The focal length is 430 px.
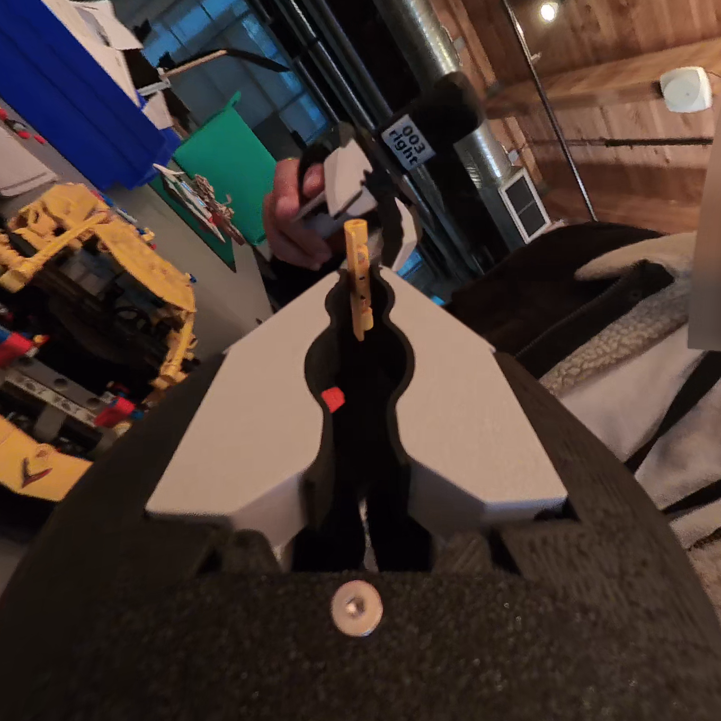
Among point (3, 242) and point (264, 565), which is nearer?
point (264, 565)

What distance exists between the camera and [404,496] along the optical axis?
82mm

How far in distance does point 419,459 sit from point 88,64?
0.56 metres

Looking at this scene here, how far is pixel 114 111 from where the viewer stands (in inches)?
17.63

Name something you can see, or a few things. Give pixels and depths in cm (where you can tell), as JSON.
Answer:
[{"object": "thin yellow lego beam", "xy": [358, 270], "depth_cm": 13.6}, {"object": "part-built yellow lego car", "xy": [39, 331]}]

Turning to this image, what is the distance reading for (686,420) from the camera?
11.04 inches

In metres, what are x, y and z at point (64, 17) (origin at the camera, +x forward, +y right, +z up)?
(0.471, -0.352, 0.412)

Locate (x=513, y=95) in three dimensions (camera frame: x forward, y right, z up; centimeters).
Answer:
(363.0, 141.8, 245.0)

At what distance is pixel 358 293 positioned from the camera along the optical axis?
139 millimetres

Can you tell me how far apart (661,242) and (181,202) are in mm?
862

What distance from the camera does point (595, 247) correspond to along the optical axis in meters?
0.40

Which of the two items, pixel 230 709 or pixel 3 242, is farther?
pixel 3 242

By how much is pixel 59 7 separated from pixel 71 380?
55.8 centimetres

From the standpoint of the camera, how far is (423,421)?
0.08 m

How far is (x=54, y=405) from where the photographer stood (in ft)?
0.61

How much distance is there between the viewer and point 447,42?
322.5 cm
